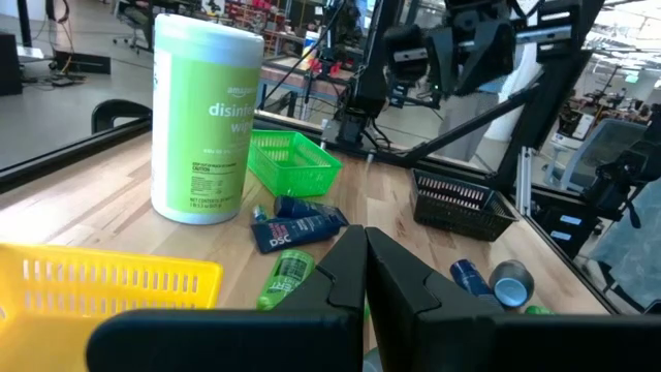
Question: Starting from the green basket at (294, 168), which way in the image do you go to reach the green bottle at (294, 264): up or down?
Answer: Down.

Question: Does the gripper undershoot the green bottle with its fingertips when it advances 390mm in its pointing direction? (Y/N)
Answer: N.

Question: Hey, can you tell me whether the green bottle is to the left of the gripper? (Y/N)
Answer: Y.

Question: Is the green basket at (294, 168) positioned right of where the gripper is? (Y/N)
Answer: N.

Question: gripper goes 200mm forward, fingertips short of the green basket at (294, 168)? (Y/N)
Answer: Y.

